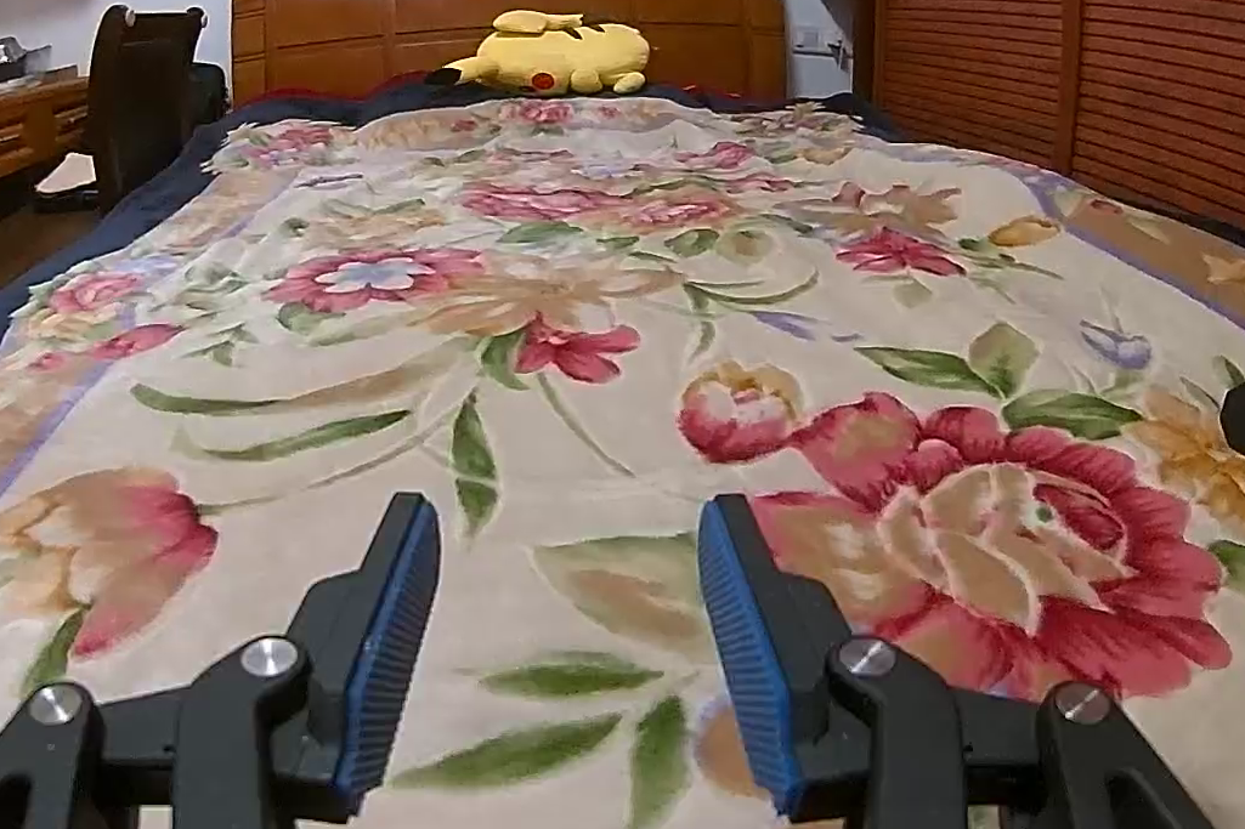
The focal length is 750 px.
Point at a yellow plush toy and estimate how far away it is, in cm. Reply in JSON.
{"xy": [556, 57], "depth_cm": 163.3}
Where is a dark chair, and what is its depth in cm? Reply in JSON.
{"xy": [143, 87], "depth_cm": 118.3}
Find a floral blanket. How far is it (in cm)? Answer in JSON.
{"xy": [581, 270], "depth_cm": 71.0}
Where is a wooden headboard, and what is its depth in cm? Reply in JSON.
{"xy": [508, 3], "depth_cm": 178.4}
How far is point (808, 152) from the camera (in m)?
1.247
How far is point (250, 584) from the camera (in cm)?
30.9
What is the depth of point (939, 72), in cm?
138.4
